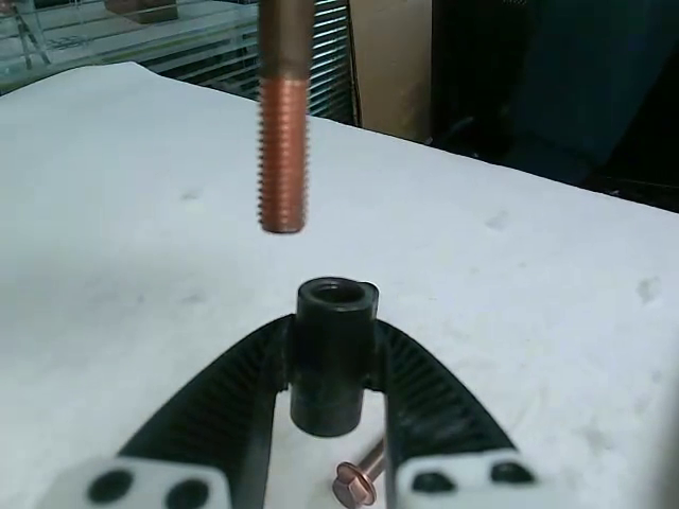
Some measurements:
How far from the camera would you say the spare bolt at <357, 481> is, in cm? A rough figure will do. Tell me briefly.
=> Estimated at 20 centimetres.
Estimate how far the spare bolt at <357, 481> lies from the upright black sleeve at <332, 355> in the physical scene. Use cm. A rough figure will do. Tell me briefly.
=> Close to 11 centimetres.
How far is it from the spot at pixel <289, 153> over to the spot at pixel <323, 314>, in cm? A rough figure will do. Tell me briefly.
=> The distance is about 5 centimetres.
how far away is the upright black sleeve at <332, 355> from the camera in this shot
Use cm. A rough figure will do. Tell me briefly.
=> 12 centimetres or so.
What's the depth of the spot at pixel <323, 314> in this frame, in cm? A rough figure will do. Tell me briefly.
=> Around 11 centimetres.
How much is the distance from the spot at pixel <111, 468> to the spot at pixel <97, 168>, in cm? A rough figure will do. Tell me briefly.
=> Best guess: 43 centimetres.
